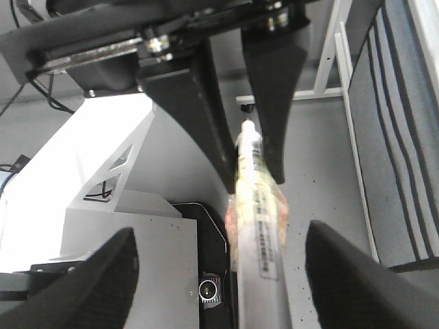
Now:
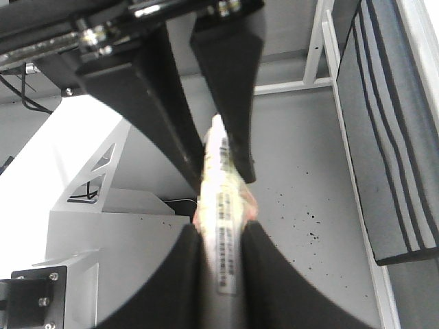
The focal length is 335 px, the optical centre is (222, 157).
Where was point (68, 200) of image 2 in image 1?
[84, 198]
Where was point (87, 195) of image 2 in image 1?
[102, 193]
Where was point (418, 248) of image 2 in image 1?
[427, 257]
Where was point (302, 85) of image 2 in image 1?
[312, 94]
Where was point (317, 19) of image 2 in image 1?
[330, 30]
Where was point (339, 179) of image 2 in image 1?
[346, 188]
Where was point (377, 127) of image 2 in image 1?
[389, 138]
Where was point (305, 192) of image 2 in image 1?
[312, 200]
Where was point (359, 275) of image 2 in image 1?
hidden
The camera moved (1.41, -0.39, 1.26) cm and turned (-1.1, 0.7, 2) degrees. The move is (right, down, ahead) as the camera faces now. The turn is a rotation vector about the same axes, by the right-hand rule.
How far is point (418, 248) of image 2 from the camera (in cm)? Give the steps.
In image 1: (427, 257)
Lens distortion: small
Without the rotation = (427, 257) rotated by (1.1, -0.7, -2) degrees = (424, 242)
Shift in x = 424 - 418 = 6 px, too small to triangulate
Depth by eye: about 42.8 cm
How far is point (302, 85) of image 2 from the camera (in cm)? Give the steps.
In image 1: (312, 94)
Lens distortion: small
Without the rotation = (312, 94) rotated by (1.1, -0.7, -2) degrees = (306, 84)
Shift in x = 306 - 302 = 4 px, too small to triangulate
Depth by eye: about 118.9 cm
